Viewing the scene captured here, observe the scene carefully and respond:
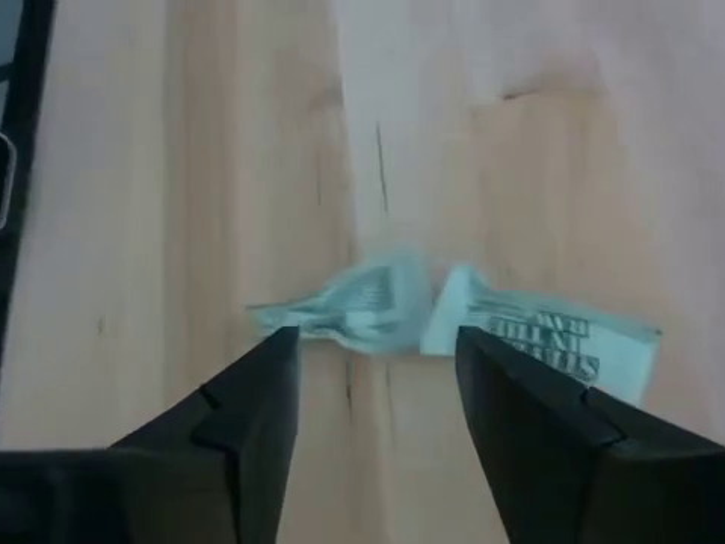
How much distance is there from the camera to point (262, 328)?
158mm

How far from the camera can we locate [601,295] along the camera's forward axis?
0.146 m

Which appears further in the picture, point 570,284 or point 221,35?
point 221,35

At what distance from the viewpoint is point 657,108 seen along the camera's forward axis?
6.34 inches

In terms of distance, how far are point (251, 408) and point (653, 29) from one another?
7.27 inches

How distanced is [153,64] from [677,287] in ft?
0.710

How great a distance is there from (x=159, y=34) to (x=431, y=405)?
0.647ft

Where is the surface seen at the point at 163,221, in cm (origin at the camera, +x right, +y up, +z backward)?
(-7.6, 1.9, -18.4)

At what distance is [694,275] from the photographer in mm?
143

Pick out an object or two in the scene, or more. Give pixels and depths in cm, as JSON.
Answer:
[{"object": "wooden table", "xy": [618, 151], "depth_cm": 15.9}]

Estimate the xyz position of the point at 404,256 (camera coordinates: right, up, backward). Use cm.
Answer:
(1.3, 0.5, -16.0)

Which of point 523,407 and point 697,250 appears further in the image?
point 697,250

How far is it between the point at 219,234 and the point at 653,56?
161 mm

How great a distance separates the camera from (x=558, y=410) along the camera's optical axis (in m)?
0.071

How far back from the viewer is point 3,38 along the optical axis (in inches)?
9.29

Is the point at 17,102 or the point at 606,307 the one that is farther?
the point at 17,102

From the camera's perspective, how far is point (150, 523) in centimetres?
3.7

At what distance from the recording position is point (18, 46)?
0.232 metres
